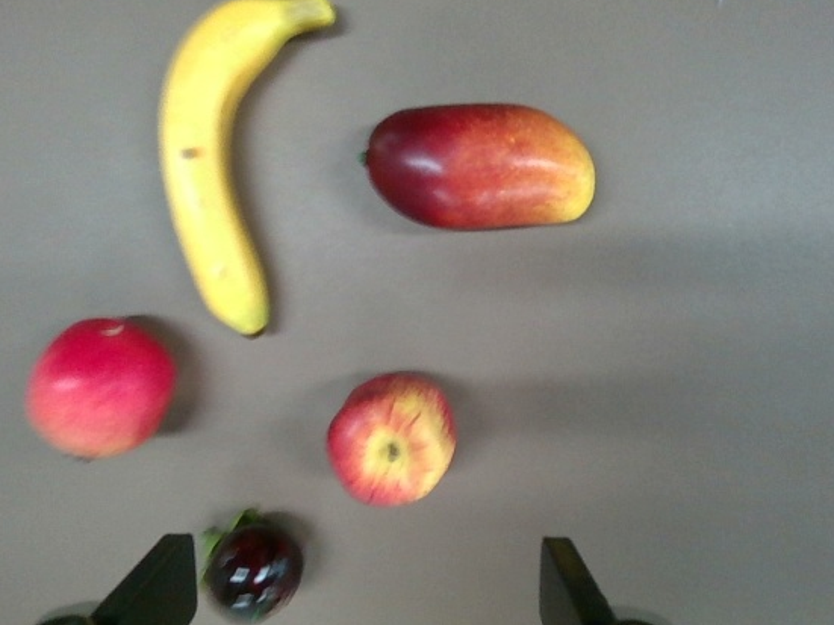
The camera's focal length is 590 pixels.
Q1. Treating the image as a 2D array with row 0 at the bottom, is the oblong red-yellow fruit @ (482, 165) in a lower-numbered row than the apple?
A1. no

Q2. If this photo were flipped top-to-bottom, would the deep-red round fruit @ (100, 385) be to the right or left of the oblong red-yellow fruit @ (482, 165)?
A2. left

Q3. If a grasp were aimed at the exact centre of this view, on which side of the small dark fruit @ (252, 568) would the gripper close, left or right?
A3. right

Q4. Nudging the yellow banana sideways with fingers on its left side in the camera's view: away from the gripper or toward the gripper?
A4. toward the gripper

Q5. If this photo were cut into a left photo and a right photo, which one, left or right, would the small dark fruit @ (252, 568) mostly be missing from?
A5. right

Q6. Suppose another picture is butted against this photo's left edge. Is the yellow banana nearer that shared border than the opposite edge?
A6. yes

